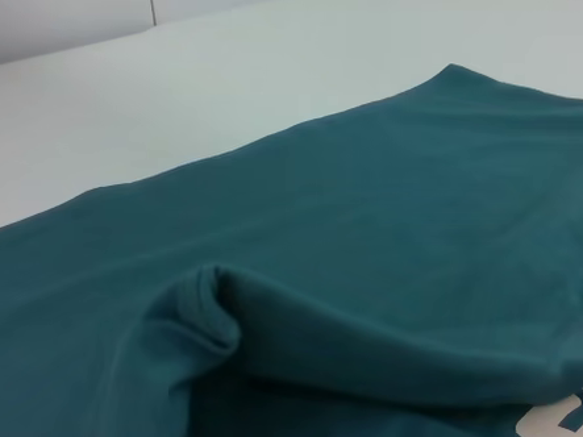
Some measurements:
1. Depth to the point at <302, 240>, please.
approx. 18.0 inches
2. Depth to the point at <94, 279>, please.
approx. 16.9 inches
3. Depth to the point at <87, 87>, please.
approx. 30.6 inches
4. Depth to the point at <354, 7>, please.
approx. 40.1 inches
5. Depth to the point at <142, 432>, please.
approx. 10.4 inches
